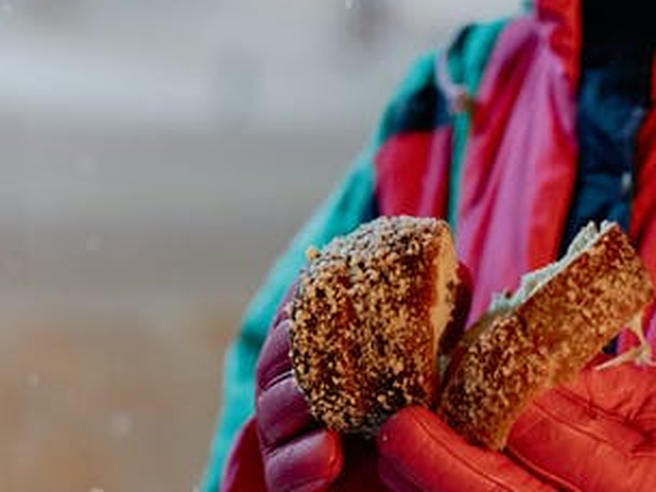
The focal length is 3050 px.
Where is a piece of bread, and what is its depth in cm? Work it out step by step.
Position in the image: (544, 333)
Edges: (447, 421), (633, 249)
Apparent span = sqrt((633 - 447)^2 + (421 - 249)^2) = 253 px
Actual span ≈ 11.7 cm
Distance = focal length * actual span / apparent span = 3050 * 11.7 / 253 = 141.0 cm
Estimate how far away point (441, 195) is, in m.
1.750
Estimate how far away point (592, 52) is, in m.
1.683
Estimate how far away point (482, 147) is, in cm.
173.6
